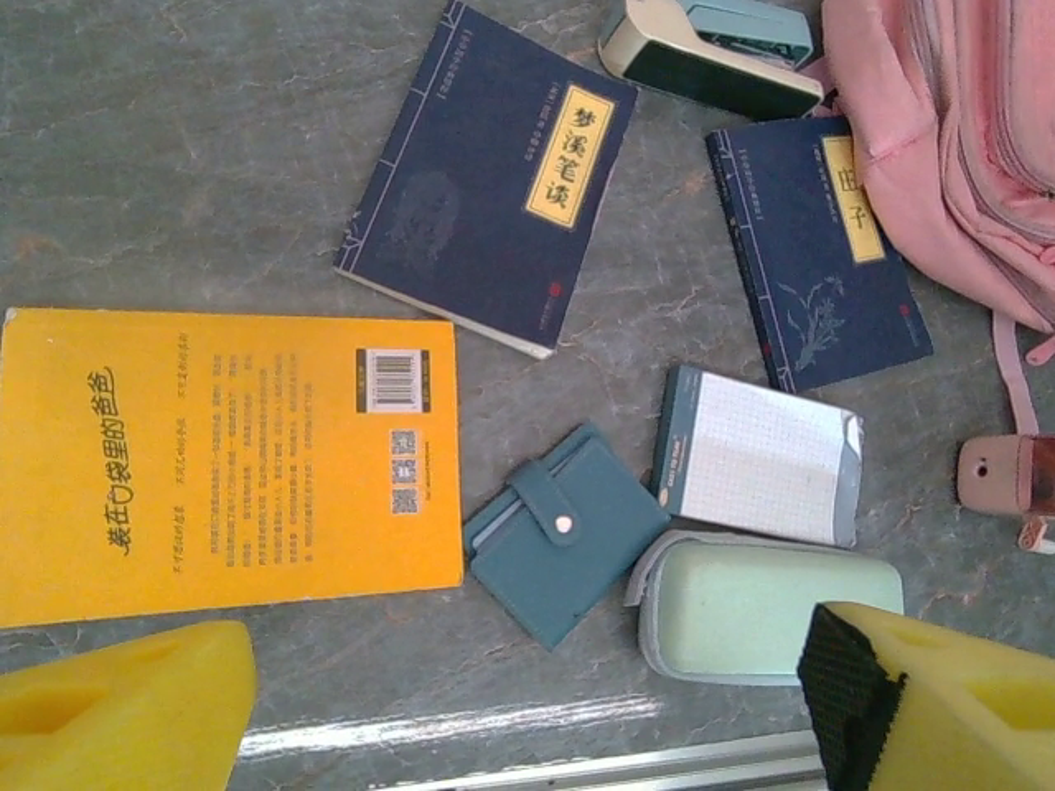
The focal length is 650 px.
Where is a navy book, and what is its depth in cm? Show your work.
Position in the image: (470, 226)
Endpoints: (391, 133), (594, 224)
Size in pixels = √((594 − 391)² + (224 − 133)²) = 222 px
True size ≈ 12.8 cm
Depth = focal length × true size / size in pixels = 650 × 12.8 / 222 = 37.5 cm
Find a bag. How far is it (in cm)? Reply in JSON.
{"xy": [943, 83], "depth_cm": 42.8}
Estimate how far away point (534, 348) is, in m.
0.369
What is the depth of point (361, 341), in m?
0.340
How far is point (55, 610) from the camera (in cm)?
28.2
